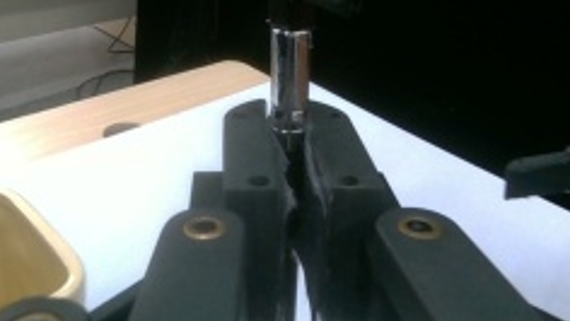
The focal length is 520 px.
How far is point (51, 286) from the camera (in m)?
0.229
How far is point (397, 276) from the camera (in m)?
0.064
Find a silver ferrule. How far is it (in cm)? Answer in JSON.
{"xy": [291, 42], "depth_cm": 8.9}
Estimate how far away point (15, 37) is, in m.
1.606
